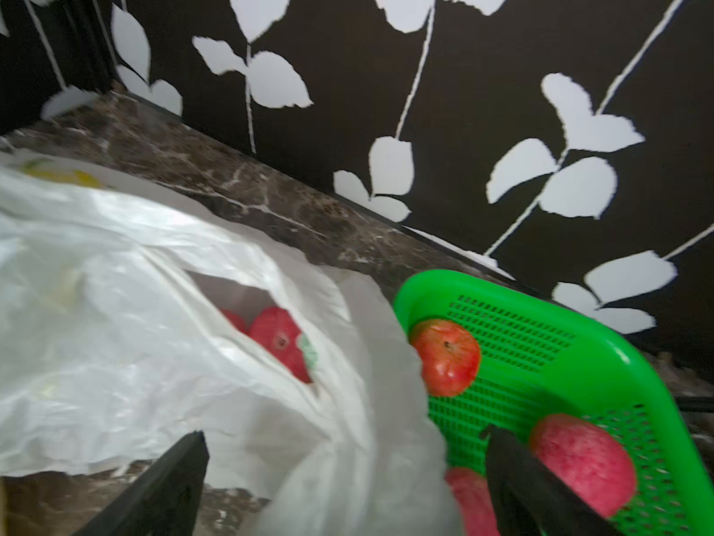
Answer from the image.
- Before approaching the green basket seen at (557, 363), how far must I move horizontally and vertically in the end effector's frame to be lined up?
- right: 23.5 cm; down: 14.3 cm
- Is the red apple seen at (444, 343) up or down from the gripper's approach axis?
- down
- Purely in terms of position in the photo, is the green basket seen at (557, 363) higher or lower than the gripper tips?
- higher
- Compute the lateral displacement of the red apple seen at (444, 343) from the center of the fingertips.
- right: 9.7 cm
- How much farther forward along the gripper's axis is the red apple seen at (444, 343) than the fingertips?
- 17.8 cm
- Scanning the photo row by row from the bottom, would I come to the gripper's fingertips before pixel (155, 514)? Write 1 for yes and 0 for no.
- 0
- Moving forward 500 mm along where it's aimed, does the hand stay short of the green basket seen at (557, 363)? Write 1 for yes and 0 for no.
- 0
